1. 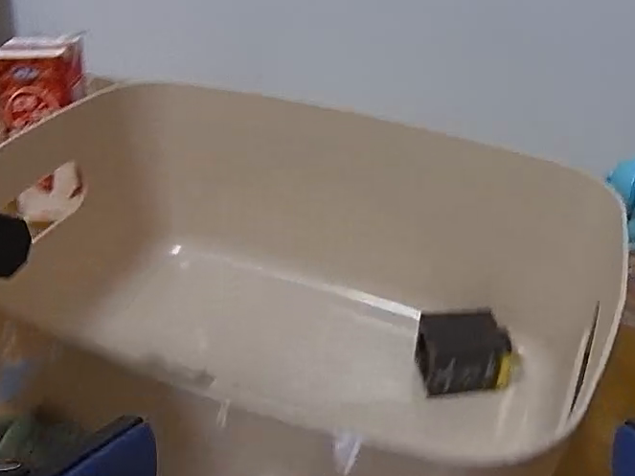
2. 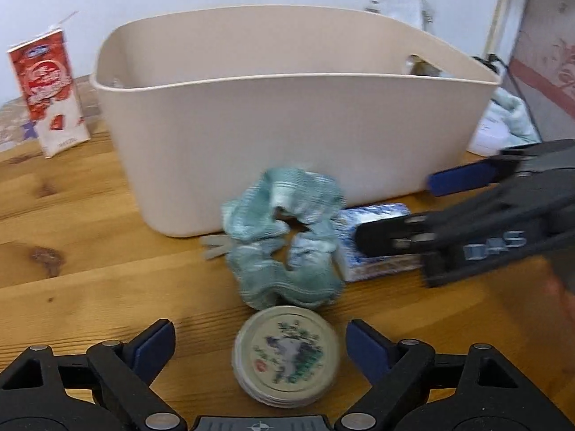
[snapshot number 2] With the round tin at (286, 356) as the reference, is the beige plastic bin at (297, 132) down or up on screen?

Up.

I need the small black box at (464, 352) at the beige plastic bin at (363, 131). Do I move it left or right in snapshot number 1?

Left.

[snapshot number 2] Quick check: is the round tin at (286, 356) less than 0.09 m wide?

Yes.

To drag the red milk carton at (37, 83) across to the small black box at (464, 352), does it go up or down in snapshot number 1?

Down.

